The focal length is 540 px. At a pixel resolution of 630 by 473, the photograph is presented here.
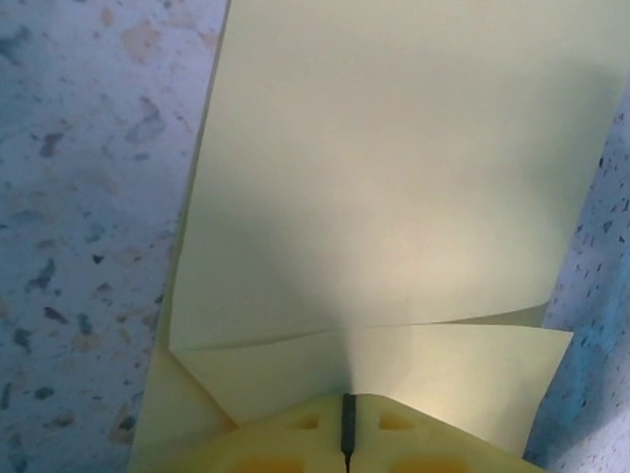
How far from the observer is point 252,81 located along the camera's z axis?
0.07 m

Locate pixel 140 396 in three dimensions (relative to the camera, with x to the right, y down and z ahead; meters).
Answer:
(-0.023, 0.021, 0.070)

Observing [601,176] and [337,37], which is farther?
[601,176]

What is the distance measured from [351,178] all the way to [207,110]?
0.03 metres

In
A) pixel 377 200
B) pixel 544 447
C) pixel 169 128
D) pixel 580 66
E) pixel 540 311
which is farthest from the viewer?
pixel 544 447

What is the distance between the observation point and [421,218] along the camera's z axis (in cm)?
9.2

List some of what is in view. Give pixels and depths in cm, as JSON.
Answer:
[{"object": "counter", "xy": [26, 174], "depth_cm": 5.5}]

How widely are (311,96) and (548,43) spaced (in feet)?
0.18

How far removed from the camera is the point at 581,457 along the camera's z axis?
0.17 metres

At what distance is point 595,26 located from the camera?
0.11m

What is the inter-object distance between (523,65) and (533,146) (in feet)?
0.06

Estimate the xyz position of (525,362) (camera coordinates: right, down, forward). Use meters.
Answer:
(0.052, 0.031, 0.130)

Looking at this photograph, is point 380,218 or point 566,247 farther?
point 566,247

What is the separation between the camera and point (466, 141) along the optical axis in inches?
3.67

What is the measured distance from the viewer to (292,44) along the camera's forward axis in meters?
0.07

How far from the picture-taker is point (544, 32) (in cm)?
9.7

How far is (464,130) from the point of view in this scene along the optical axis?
9.2cm
